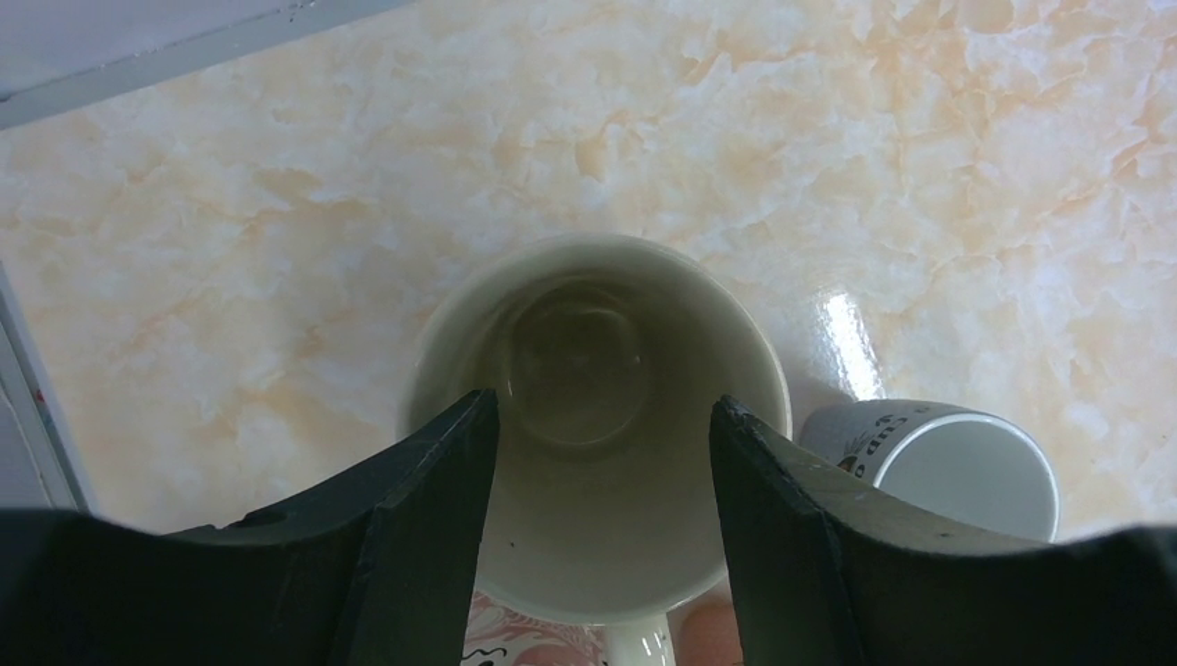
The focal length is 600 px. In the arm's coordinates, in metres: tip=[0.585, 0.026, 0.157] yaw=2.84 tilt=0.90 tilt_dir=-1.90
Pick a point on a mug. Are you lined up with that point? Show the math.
Mug: at (607, 339)
Going straight down, the gripper lands at: (588, 383)
Gap right in the picture ~ 0.009 m
Gap up in the picture ~ 0.019 m
Picture right, in the arm's axes = (cos(yaw), sin(yaw)) = (cos(2.84), sin(2.84)) = (-0.955, 0.297)
Picture up, in the arm's axes = (-sin(yaw), cos(yaw)) = (-0.297, -0.955)
Move = gap right * picture right + gap up * picture up = 0.009 * (-0.955, 0.297) + 0.019 * (-0.297, -0.955) = (-0.014, -0.015) m
Goal = tip + move = (0.585, 0.026) + (-0.014, -0.015) = (0.571, 0.011) m
Length of the move = sqrt((-0.014)**2 + (-0.015)**2) = 0.021 m
Lined up (within 0.02 m)? 0.021 >= 0.02, so no
